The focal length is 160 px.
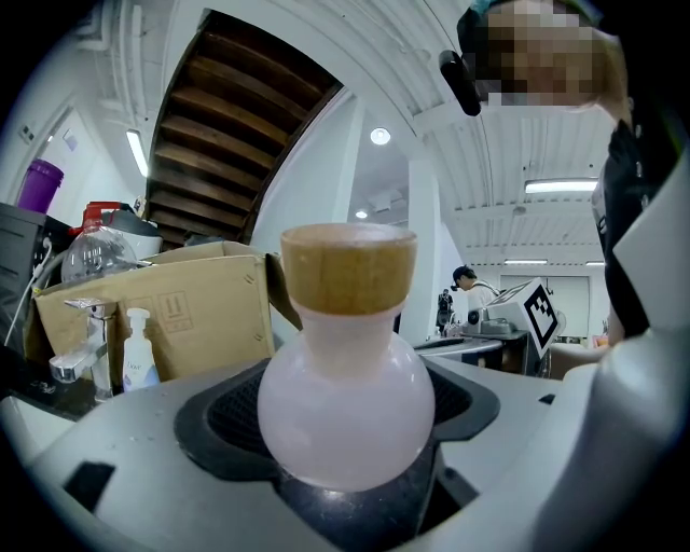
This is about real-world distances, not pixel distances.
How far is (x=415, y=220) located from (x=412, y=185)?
41.5 cm

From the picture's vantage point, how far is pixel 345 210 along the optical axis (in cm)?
81.3

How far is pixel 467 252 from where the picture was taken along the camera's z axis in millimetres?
3803

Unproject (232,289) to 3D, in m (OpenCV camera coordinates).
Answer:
(-0.198, 0.021, 0.255)

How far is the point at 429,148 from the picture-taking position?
1440 mm

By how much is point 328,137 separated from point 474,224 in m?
3.153

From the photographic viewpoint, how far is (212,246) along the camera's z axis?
62.1cm

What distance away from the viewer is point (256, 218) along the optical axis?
6.769ft

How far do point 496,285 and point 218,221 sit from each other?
6964 millimetres

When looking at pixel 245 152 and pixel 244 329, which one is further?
pixel 245 152

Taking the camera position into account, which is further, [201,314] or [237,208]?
[237,208]

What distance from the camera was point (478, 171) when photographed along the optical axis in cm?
156.7

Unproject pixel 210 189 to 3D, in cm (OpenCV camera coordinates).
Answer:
(-144.1, -95.8, 133.6)

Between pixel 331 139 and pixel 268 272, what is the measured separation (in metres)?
1.199

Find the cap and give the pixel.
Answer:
(346,267)

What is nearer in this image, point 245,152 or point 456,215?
point 245,152

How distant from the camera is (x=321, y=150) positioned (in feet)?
3.476

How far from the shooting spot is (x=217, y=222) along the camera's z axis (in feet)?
5.531

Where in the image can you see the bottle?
[345, 394]
